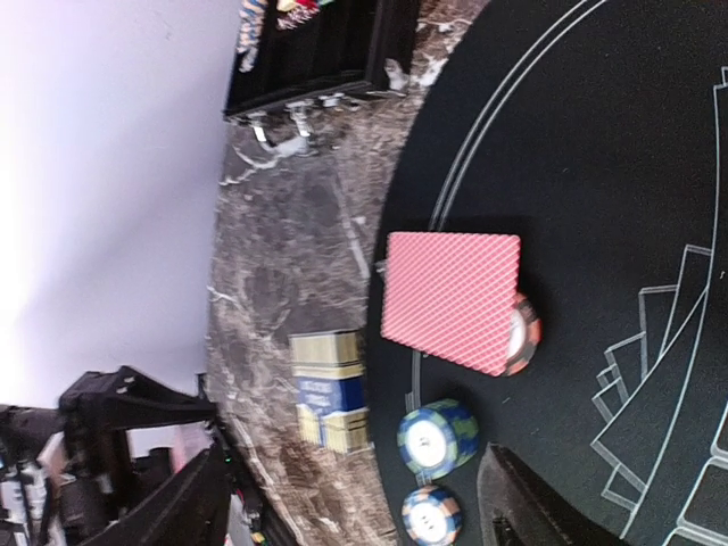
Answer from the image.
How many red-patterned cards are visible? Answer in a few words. Just one card
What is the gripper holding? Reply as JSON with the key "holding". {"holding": null}
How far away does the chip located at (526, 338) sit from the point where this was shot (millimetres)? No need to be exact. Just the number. 157
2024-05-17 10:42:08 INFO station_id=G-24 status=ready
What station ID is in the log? The station ID in the log is G-24.
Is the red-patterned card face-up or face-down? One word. Face-down
